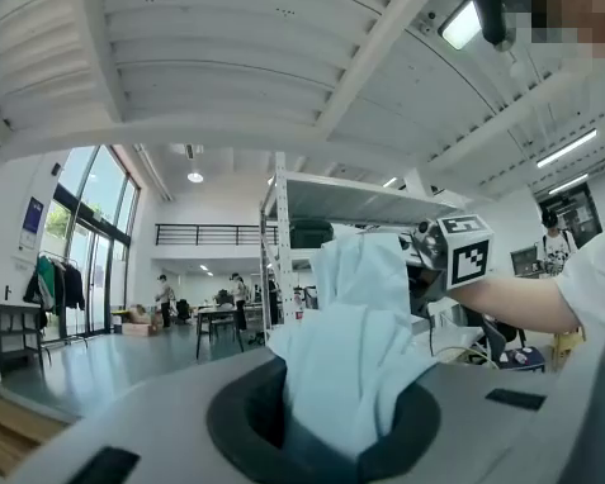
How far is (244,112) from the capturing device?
1.604 metres

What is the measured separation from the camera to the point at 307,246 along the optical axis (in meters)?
1.067

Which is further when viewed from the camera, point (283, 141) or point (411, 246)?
point (283, 141)

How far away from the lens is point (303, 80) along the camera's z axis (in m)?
1.340

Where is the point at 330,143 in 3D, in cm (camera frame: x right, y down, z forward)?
(28.4, -103.0, 185.2)

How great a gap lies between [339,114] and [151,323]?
18.856 feet

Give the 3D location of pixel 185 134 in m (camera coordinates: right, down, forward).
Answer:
(-1.070, -0.968, 1.467)

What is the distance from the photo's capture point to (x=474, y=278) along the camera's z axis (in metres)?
0.187

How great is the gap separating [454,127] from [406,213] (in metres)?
1.534

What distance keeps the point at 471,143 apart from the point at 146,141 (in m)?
3.813

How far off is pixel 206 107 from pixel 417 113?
7.196 feet

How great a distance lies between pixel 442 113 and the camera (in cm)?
162.6

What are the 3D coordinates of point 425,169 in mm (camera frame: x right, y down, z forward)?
(1846, -1107, 2460)

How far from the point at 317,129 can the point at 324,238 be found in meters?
1.360

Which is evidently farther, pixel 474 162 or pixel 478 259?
pixel 474 162

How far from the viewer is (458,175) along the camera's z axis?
2.889 meters

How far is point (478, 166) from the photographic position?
257.7 centimetres

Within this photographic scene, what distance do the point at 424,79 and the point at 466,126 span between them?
43.43 inches

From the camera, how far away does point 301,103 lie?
1575mm

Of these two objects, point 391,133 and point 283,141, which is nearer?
point 283,141

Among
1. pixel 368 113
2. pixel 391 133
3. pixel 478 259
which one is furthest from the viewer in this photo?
pixel 391 133

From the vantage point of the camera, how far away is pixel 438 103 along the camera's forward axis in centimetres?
149.6

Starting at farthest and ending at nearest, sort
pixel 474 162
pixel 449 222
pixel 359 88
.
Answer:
1. pixel 474 162
2. pixel 359 88
3. pixel 449 222
